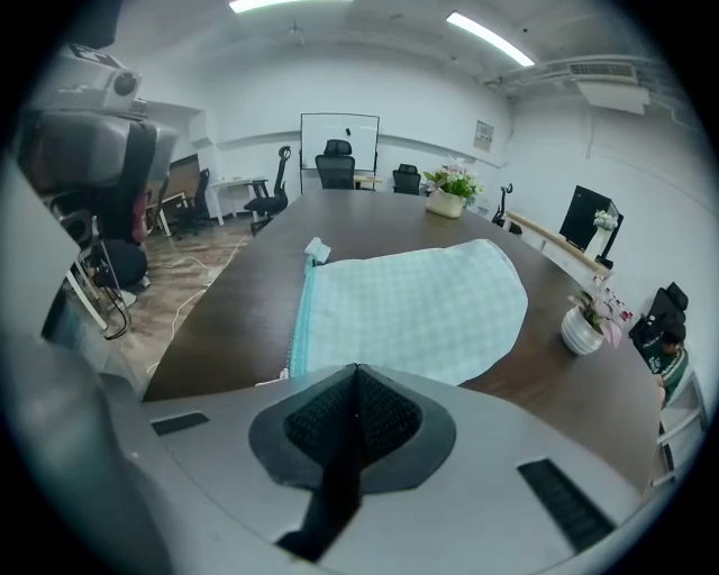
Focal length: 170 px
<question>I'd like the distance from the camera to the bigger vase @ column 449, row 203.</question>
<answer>Roughly 0.51 m</answer>
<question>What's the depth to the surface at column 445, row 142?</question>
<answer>Roughly 2.40 m</answer>
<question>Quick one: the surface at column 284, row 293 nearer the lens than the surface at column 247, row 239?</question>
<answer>Yes</answer>
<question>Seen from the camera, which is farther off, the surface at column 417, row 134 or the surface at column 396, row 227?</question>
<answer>The surface at column 417, row 134</answer>
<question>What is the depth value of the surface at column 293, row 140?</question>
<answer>Roughly 2.33 m</answer>
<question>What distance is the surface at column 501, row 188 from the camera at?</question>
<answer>Roughly 2.25 m</answer>
